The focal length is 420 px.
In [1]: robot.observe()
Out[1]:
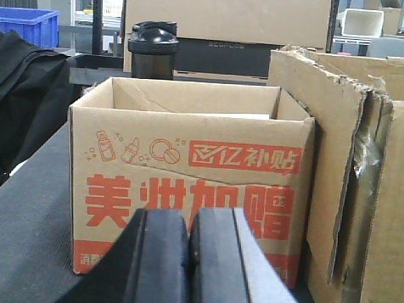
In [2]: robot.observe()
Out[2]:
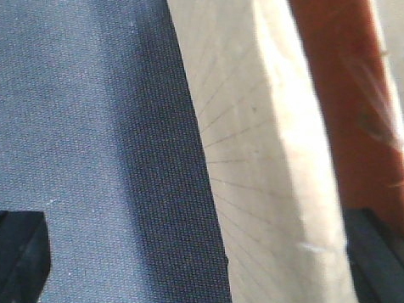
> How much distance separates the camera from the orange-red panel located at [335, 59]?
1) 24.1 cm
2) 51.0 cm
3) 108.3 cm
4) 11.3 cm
4)
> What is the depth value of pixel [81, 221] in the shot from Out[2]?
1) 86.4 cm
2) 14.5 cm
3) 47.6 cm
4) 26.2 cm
4)
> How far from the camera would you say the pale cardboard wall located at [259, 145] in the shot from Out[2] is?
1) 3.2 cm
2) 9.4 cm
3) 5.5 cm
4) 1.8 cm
2)
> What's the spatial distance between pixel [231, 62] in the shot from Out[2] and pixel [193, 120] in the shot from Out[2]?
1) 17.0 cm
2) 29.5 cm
1)
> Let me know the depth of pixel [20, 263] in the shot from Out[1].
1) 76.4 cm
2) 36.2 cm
2)
